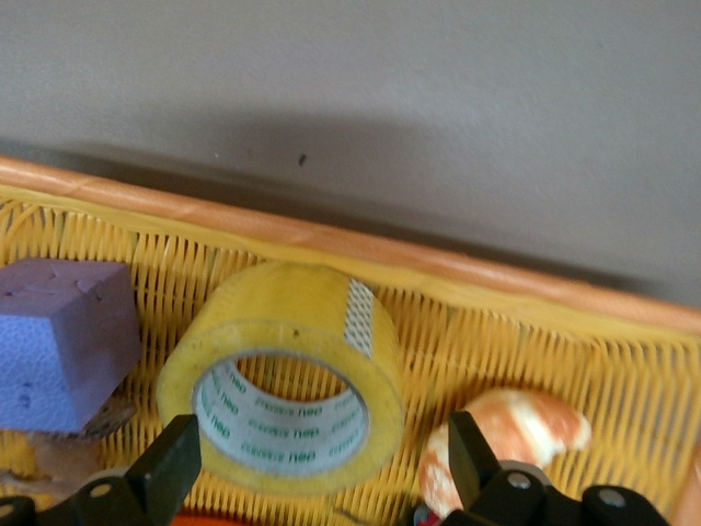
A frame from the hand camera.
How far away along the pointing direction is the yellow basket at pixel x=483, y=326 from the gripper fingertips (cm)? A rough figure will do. Approx. 6 centimetres.
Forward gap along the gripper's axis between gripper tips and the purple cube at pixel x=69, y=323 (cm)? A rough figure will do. 3 centimetres forward.
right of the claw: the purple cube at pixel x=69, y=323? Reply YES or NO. NO.
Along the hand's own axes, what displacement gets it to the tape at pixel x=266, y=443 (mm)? The fingertips will meet the tape at pixel x=266, y=443 after a gripper-frame move of 33 millimetres to the left, 37 millimetres down and 48 millimetres forward.
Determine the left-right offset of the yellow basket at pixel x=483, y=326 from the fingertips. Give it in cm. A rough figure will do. Just about 8 centimetres to the right.
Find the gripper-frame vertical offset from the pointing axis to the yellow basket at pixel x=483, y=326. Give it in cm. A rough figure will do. Move 2 centimetres up.
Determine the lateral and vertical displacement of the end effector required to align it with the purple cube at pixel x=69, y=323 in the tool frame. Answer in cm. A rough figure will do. Move 11 centimetres to the left and 3 centimetres up.
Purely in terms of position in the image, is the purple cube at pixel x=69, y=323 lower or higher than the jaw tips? In the image, the purple cube at pixel x=69, y=323 appears higher than the jaw tips.
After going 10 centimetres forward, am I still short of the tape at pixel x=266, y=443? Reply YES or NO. NO.
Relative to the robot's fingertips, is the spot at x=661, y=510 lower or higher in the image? In the image, the spot at x=661, y=510 appears lower than the robot's fingertips.
